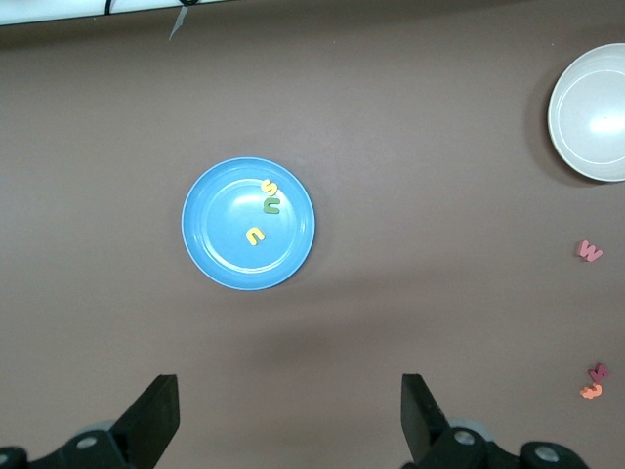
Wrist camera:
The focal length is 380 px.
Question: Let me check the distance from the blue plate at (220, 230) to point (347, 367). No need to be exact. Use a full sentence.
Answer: The actual distance between the blue plate at (220, 230) and point (347, 367) is close to 29 centimetres.

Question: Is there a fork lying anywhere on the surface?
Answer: No, there is no fork in view.

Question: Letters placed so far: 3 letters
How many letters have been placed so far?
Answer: So far, 3 letters have been placed.

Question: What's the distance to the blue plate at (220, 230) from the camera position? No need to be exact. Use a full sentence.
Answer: The distance from the camera to the blue plate at (220, 230) is 58 centimetres.

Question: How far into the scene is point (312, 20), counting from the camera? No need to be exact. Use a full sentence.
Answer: The depth of point (312, 20) is 56 centimetres.

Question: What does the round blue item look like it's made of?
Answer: It seems to be made of smooth, shiny plastic.

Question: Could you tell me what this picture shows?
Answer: A plain brownish-grey surface holds a few dishes and some small colourful letter-shaped pieces, with dark gripper fingers at the bottom edge.

